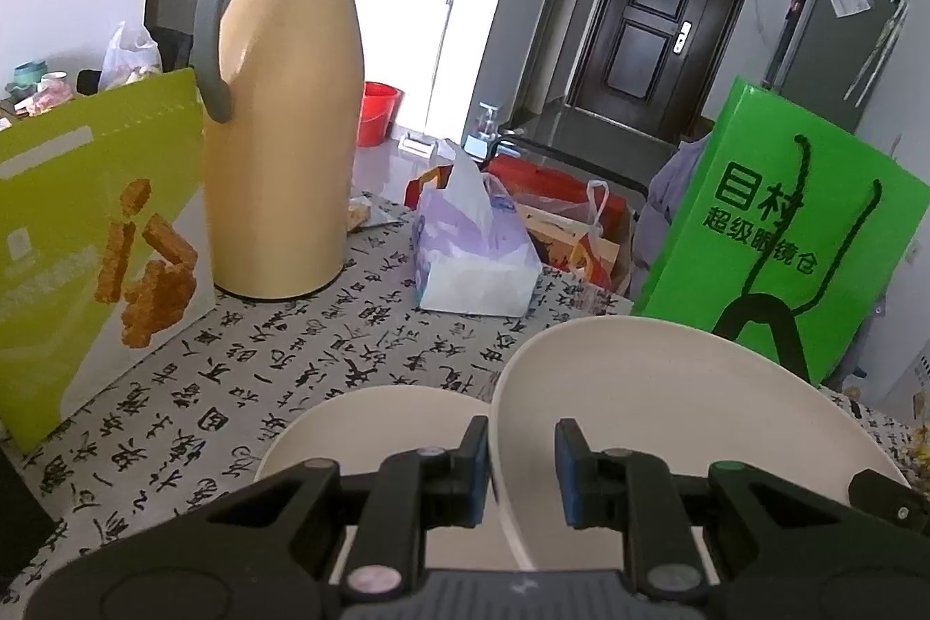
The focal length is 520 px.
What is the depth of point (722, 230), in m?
0.38
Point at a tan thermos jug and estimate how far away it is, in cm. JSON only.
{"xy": [283, 119], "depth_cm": 33.9}
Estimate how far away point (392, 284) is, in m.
0.50
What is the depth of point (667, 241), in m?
0.45
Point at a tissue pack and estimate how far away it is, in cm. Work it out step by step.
Position in the image: (473, 251)
Edge pixels: (474, 316), (481, 172)
Size in the image = √((481 − 474)² + (316 − 172)²) = 144 px
True size ≈ 13.6 cm
Distance from the camera = focal length × true size ÷ size in the image = 520 × 13.6 ÷ 144 = 49.1 cm
